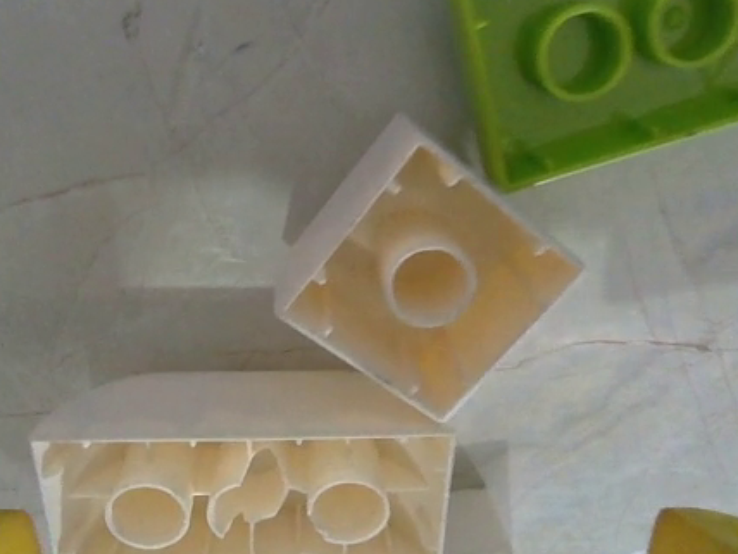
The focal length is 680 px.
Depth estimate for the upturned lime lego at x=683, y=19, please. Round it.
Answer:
Approximately 10 centimetres.
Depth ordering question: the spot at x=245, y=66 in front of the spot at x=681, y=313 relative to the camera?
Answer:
Yes.
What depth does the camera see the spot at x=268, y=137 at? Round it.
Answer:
Approximately 11 centimetres.
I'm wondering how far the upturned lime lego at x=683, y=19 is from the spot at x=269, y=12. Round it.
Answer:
Approximately 6 centimetres.
